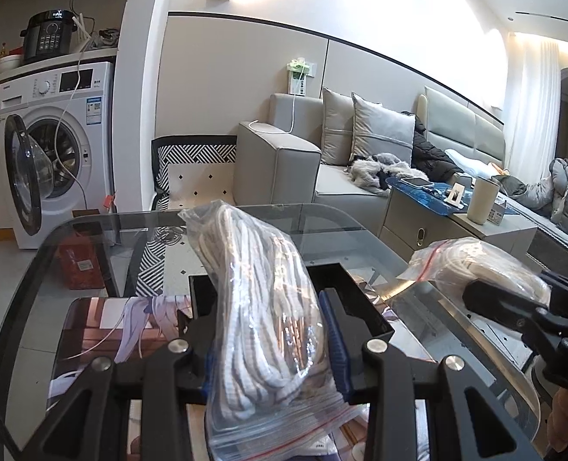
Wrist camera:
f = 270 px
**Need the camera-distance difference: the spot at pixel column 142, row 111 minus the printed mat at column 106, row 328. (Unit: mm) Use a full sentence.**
Behind the printed mat at column 106, row 328, at a greater camera distance, sits the spot at pixel column 142, row 111, by 660 mm.

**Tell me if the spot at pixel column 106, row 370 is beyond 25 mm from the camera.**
Yep

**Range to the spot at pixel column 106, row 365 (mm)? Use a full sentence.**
The spot at pixel column 106, row 365 has a depth from the camera of 61 mm.

